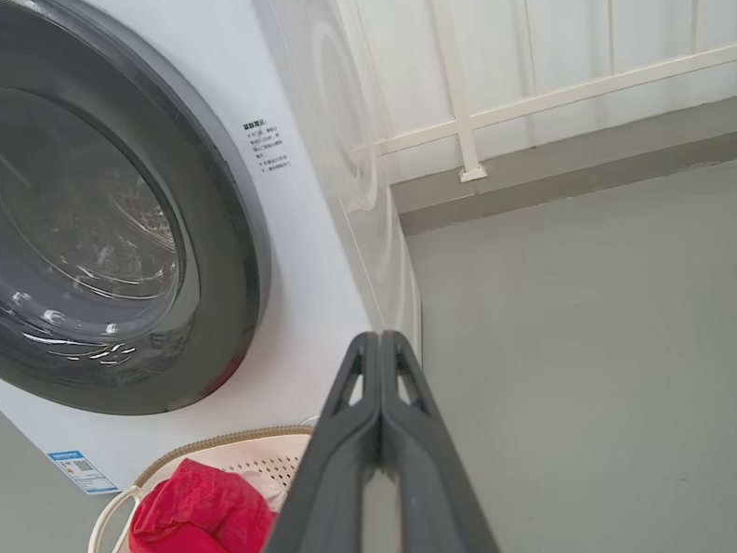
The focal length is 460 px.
> between pixel (229, 243) and the white railing at (611, 83) which is further from camera
A. pixel (229, 243)
B. the white railing at (611, 83)
B.
> I'd like to know the distance between the white railing at (611, 83) and pixel (706, 19).
A. 0.556 m
B. 1.092 m
C. 0.144 m
D. 0.283 m
D.
> What's the camera depth reading for pixel (191, 398)?
A. 0.556 m
B. 1.199 m
C. 0.257 m
D. 0.119 m
A.
> What's the depth of pixel (181, 304) in this frame?
A. 0.802 m
B. 1.230 m
C. 0.523 m
C.
> If you measured from the camera, would pixel (706, 19) or pixel (90, 319) be closer?
A. pixel (706, 19)
B. pixel (90, 319)
B.
> More than 1 m between the camera and pixel (733, 536)?
A. Yes
B. No
B.
